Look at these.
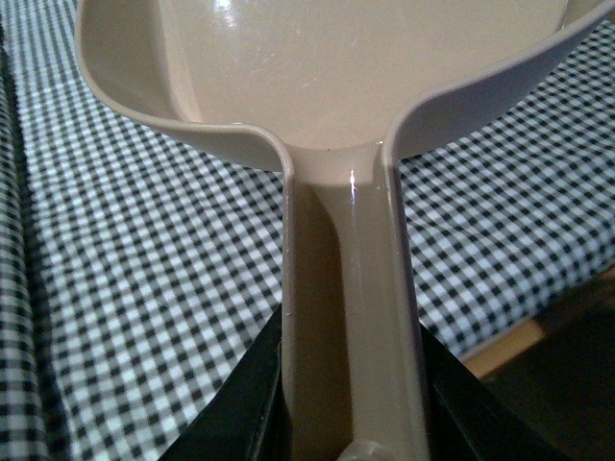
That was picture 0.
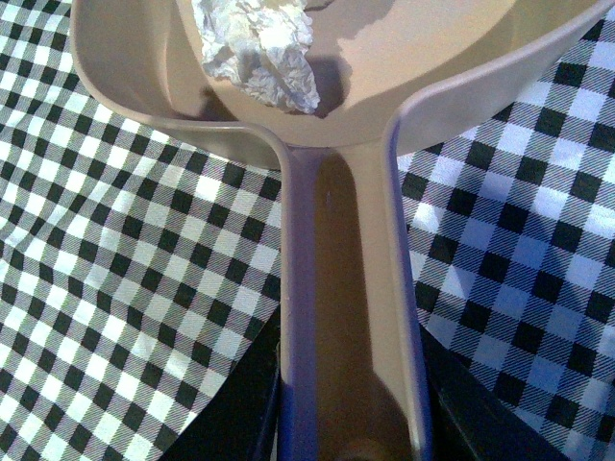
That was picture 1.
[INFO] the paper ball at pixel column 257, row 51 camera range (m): 0.159
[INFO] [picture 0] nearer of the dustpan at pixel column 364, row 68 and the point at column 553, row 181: dustpan at pixel column 364, row 68
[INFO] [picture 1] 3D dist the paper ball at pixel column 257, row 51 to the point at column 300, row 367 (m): 0.133
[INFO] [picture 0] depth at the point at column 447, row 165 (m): 0.510
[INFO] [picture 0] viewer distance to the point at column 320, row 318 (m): 0.087
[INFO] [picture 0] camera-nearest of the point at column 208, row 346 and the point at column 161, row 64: point at column 161, row 64
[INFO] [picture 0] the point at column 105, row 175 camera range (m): 0.533
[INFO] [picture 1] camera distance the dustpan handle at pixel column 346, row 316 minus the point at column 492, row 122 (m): -0.067
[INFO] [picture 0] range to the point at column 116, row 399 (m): 0.354
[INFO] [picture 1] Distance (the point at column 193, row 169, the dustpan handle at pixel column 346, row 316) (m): 0.126
